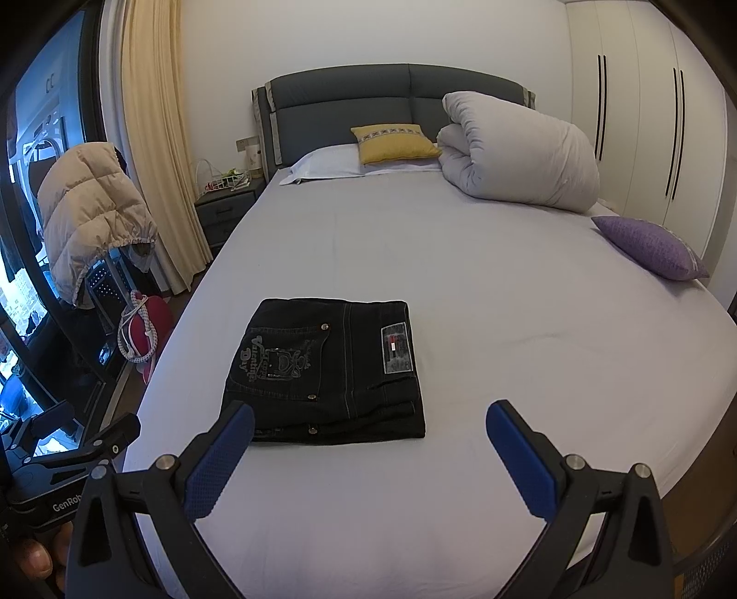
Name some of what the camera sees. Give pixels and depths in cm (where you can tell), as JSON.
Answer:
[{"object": "padded dark grey headboard", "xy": [350, 102], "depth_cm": 140.1}, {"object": "textured purple cushion", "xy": [650, 249]}, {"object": "yellow square cushion", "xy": [392, 143], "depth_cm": 122.9}, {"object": "black denim pants", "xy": [323, 369], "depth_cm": 34.3}, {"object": "cream curtain", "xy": [157, 138]}, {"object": "flat white pillow", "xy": [323, 166], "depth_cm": 127.3}]

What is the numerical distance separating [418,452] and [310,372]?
0.528 feet

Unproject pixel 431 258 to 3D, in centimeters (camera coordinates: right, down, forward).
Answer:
(13.4, -13.8, 61.6)

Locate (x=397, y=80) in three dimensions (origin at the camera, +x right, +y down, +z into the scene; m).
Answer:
(0.164, -1.551, 1.338)

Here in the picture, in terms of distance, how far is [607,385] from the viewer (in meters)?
0.330

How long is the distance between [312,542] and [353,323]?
0.292 m

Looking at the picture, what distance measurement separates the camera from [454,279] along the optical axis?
1.808 ft

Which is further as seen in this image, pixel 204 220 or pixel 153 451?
pixel 204 220

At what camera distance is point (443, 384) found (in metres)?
0.368

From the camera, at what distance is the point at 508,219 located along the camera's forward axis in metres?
0.801

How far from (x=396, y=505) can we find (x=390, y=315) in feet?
0.846

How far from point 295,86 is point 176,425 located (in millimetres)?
1913

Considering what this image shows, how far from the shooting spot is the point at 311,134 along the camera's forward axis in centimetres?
147.2

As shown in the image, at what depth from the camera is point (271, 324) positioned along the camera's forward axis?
38.9 cm

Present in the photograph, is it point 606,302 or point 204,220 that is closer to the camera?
point 606,302

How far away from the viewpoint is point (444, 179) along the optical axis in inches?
46.07

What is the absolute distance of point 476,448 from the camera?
295 millimetres

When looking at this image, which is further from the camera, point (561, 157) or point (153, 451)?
point (561, 157)
